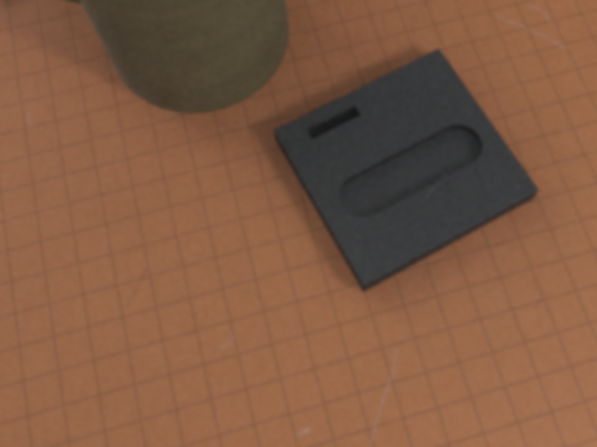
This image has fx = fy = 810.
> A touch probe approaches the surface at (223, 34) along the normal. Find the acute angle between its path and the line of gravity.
90 degrees
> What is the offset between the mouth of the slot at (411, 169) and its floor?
0.4 centimetres
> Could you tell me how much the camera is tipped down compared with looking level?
70 degrees
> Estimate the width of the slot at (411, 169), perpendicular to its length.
1.7 centimetres
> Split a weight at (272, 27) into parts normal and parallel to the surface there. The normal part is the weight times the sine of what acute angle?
0 degrees
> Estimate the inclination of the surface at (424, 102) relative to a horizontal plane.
0 degrees
